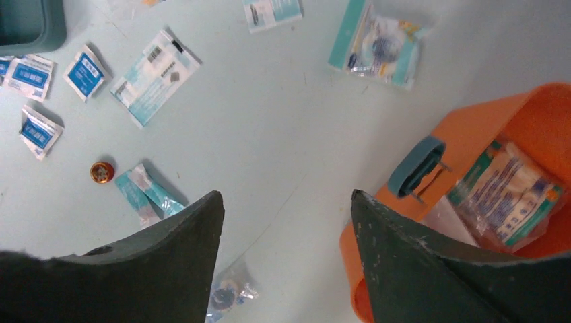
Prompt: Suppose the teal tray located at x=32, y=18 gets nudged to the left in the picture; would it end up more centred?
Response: no

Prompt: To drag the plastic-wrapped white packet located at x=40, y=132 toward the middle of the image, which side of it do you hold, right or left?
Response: right

